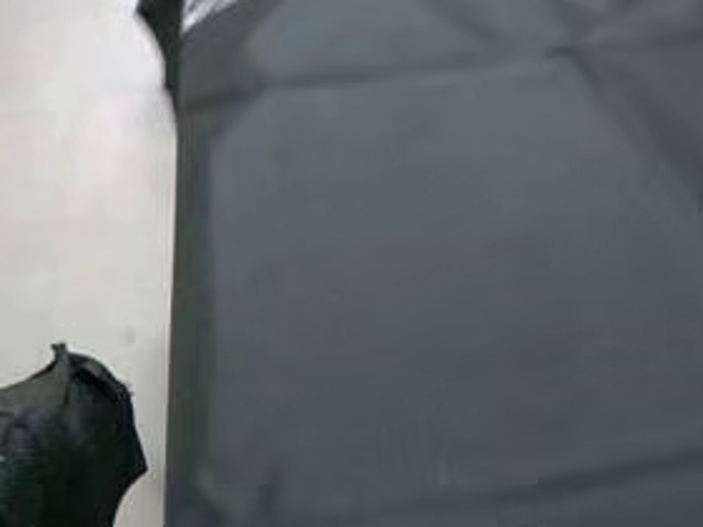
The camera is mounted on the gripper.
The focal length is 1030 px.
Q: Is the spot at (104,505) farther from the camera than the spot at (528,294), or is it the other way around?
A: the spot at (528,294)
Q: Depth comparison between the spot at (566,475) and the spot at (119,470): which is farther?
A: the spot at (566,475)
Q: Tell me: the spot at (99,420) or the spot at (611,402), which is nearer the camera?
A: the spot at (99,420)
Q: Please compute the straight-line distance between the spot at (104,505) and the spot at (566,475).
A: 124 millimetres
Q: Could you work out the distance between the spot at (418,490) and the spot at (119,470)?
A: 109 millimetres
